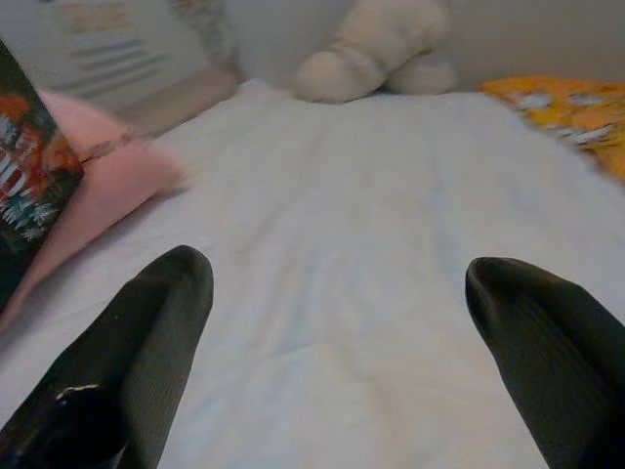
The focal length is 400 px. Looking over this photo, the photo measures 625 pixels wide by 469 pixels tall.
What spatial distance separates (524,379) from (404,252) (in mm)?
337

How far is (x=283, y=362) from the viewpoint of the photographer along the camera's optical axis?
288 mm

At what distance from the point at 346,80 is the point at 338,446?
3.006 ft

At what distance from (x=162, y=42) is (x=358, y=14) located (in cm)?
48.5

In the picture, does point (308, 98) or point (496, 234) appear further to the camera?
point (308, 98)

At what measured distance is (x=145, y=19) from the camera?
32.58 inches

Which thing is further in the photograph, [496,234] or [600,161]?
[600,161]

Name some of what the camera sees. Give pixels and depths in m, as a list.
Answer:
- pale plush toy (376, 49): 0.995 m

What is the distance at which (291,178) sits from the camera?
582 millimetres

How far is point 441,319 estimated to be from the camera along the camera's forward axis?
0.33m

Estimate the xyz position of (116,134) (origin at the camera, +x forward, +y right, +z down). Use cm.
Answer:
(44.8, -22.1, -11.4)

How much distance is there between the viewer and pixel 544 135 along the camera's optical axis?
2.468 ft

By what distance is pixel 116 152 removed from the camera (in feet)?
1.41

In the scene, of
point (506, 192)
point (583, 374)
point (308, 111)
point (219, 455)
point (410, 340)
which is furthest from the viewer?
point (308, 111)

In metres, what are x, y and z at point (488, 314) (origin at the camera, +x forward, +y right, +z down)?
(0.092, 0.041, 0.018)

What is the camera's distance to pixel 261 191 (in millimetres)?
545

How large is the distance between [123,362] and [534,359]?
71mm

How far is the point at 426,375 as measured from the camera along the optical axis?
0.28 m
